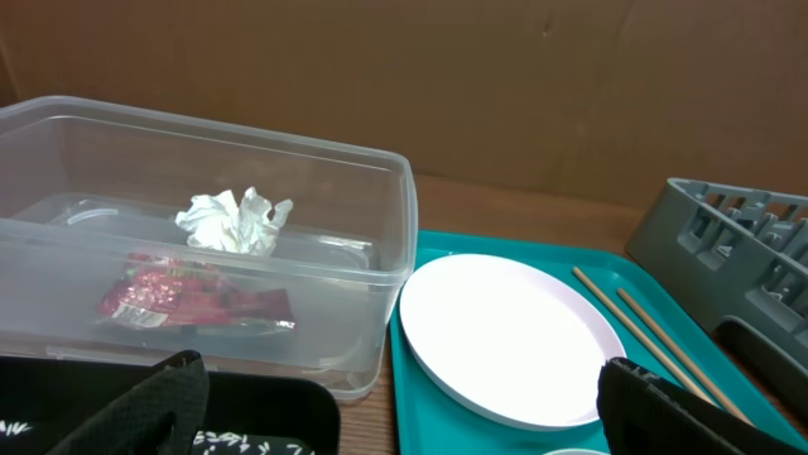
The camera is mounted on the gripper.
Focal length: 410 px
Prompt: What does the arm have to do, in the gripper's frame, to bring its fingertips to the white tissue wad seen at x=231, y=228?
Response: Left by 13.9 cm, down by 7.2 cm and forward by 22.4 cm

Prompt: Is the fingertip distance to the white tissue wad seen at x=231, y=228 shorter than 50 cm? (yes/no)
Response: Yes

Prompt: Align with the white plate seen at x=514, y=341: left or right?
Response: Right

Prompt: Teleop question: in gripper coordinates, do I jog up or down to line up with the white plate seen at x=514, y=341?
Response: Down

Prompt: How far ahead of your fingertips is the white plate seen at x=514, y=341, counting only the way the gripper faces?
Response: Roughly 19.3 cm

